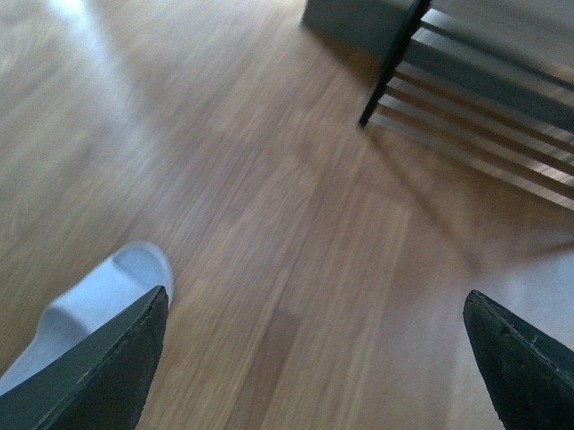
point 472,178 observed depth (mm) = 648
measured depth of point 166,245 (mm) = 506
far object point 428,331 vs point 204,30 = point 204,30
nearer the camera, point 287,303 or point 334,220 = point 287,303
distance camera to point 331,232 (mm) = 552
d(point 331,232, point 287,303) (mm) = 132
